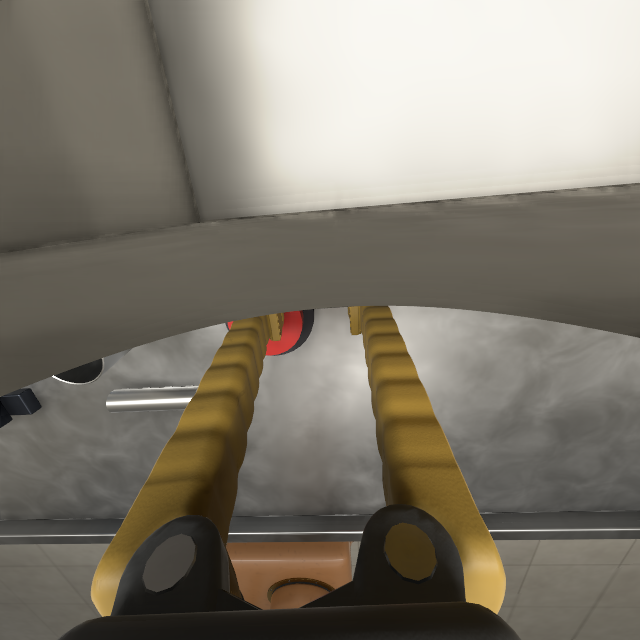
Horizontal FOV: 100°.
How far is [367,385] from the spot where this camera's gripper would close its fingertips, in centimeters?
12.7

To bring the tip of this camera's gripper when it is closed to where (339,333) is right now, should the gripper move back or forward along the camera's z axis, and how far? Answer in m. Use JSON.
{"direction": "forward", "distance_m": 0.045}

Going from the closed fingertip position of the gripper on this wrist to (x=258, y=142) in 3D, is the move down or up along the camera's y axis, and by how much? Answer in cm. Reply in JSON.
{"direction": "up", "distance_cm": 12.6}

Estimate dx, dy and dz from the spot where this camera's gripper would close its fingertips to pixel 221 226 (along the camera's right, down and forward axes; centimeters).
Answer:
(-5.0, -3.7, -8.4)

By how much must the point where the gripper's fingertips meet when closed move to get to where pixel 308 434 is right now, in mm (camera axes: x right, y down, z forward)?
(-10, 157, 102)

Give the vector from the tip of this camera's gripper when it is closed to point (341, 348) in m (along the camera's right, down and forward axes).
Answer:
(0.027, 0.045, 0.052)

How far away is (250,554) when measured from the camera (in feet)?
2.475

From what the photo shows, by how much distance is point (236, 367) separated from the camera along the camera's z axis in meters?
0.121

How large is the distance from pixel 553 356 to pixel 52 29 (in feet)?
1.407

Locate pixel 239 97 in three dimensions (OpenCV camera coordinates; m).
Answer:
(-0.061, -0.167, 0.203)

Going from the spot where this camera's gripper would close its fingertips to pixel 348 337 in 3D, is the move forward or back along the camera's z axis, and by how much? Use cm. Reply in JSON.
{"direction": "forward", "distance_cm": 4.7}

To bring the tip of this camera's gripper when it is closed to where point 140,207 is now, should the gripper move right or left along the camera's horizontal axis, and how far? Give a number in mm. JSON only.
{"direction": "left", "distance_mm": 107}

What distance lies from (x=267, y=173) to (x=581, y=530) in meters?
0.569

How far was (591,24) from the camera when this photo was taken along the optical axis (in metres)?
0.181

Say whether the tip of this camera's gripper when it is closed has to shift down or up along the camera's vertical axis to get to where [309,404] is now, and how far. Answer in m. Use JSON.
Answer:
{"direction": "down", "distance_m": 0.114}

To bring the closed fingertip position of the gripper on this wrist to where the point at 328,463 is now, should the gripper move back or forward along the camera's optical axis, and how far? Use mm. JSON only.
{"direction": "forward", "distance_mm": 122}

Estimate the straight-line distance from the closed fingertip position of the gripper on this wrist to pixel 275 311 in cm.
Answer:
21.4

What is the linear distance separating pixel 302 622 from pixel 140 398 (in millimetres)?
323

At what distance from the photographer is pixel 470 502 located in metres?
0.060

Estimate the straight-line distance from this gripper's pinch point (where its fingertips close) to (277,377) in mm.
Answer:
114
